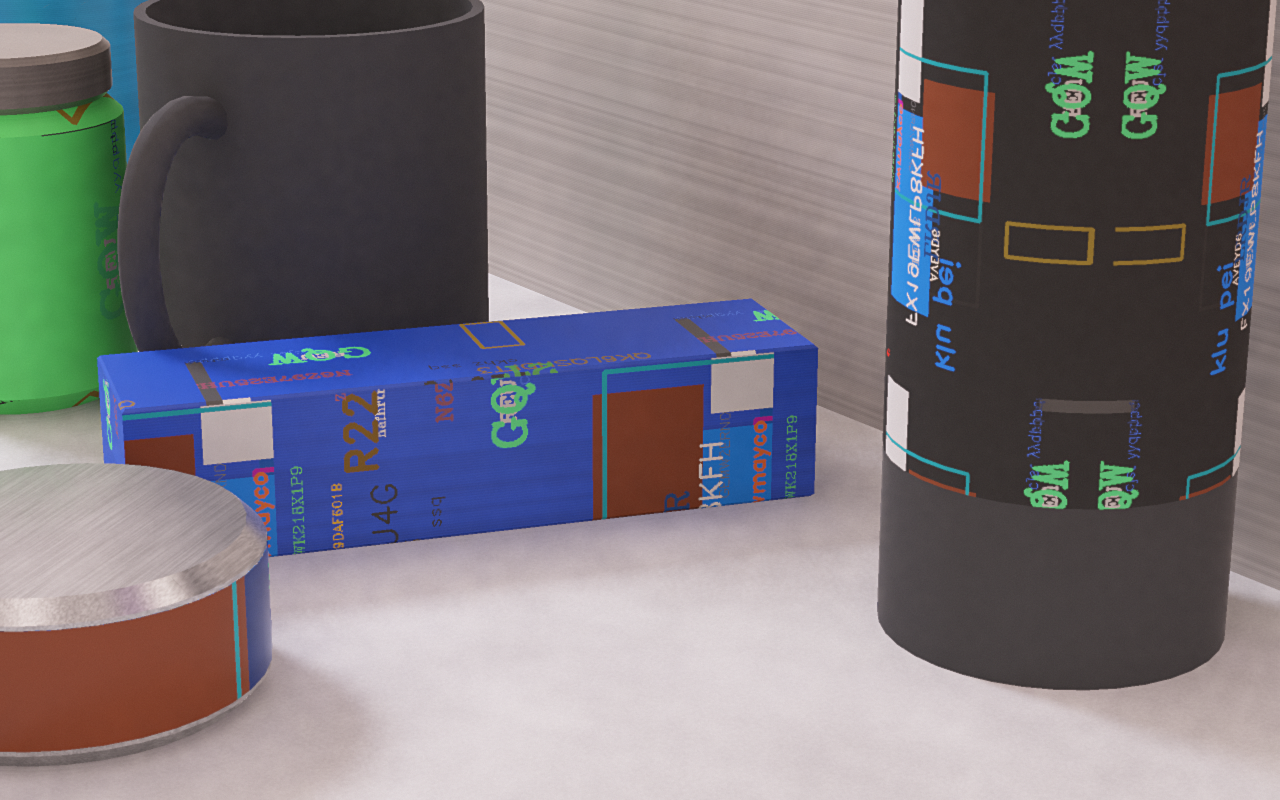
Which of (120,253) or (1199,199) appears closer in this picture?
(1199,199)

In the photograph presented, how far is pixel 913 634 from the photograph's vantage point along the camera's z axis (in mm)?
548

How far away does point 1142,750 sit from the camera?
506 millimetres

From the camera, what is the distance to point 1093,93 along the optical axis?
0.494 m

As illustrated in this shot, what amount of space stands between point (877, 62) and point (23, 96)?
22.3 cm

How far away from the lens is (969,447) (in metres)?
0.525

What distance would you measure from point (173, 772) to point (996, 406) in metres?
0.178

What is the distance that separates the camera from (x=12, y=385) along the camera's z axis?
693 mm

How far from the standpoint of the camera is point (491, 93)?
0.822m

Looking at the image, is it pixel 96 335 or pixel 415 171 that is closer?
pixel 415 171

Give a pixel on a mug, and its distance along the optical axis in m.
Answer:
(305, 170), 0.642 m

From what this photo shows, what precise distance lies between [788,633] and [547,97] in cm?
28.3

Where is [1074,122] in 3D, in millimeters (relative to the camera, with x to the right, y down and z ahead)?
(84, -54, 496)

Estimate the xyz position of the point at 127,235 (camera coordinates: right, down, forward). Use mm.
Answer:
(-123, -40, 619)

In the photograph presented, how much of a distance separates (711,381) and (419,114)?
10.3cm

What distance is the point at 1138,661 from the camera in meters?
0.533

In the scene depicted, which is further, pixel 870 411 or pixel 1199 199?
pixel 870 411

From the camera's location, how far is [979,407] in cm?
52.1
